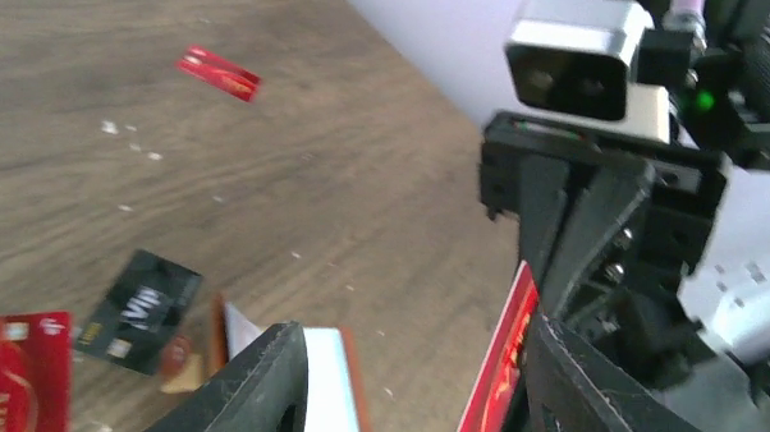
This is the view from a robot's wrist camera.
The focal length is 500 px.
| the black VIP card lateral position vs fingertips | left by 19 cm |
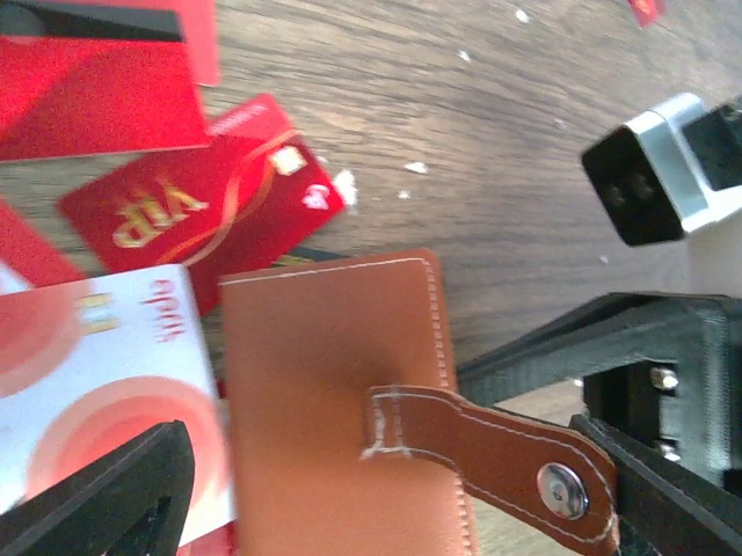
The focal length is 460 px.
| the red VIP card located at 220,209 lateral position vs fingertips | left by 6 cm |
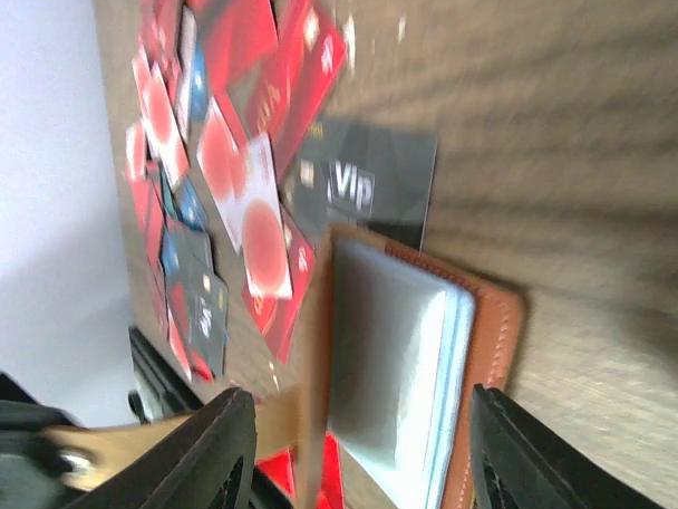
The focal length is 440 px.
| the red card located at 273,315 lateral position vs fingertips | left by 5 cm |
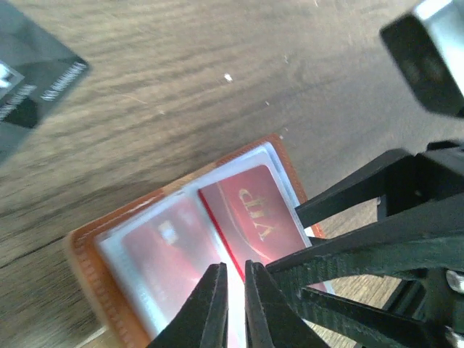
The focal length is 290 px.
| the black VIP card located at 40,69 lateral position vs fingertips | left by 10 cm |
